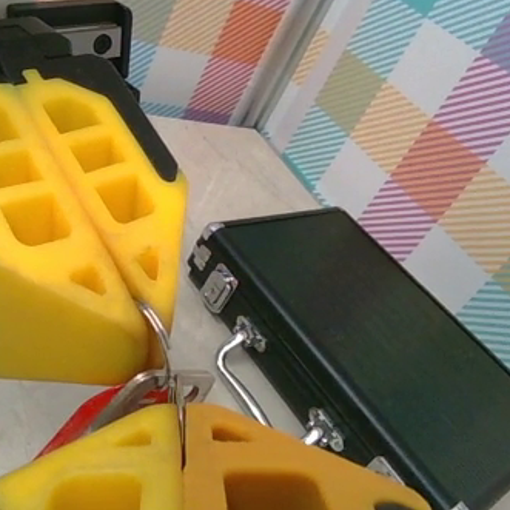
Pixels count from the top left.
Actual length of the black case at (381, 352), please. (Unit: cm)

29.4 centimeters

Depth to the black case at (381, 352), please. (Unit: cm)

48.7 centimeters

